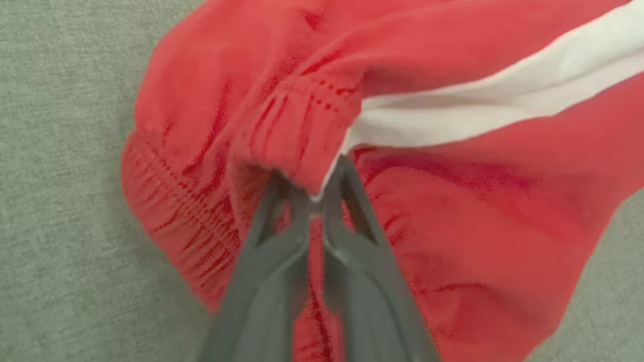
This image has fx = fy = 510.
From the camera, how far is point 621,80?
15.8 cm
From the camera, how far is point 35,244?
14.3 cm
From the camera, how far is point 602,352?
22.8 cm
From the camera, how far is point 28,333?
13.4 cm
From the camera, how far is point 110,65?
17.7 cm
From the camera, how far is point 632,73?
16.1 cm
